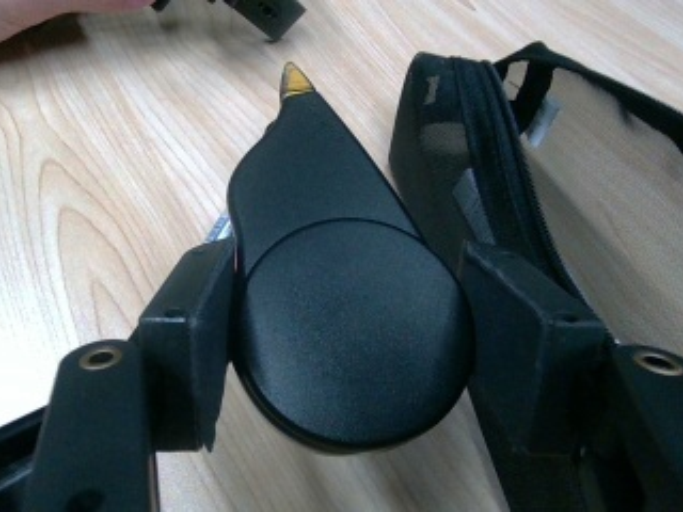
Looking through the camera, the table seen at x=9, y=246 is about 172 mm away.
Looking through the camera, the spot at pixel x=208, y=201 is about 200 mm away.
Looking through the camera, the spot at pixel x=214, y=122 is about 224 mm away.
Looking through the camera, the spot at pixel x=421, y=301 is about 92 mm away.
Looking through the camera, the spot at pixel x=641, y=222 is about 240 mm away.
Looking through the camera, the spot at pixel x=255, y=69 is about 249 mm away.
